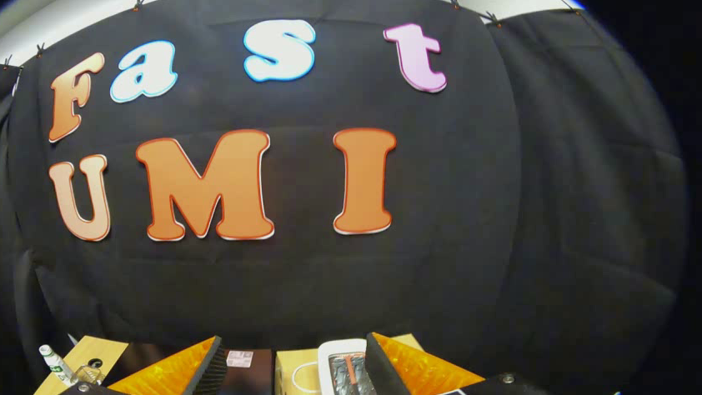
What's the camera's distance to the white toaster @ 348,393? Round it.
0.34 m

From the camera, how far is the spot at pixel 438,92? Round it.
0.71 m

Would you say the spot at pixel 275,250 lies more than 0.9 m from where the camera is?
no

Depth estimate for the spot at pixel 226,337, please. Round it.
0.66 m

What's the length of the vector from the white toaster @ 348,393 to the spot at pixel 438,92? Round it.
0.84 m

Of the spot at pixel 208,227 and the spot at pixel 509,281, which one is farther from the camera?
the spot at pixel 509,281

Estimate how far from the lens the spot at pixel 257,182 is. Round it.
0.63 m

Estimate depth: the spot at pixel 213,217. Round it.
0.61 m

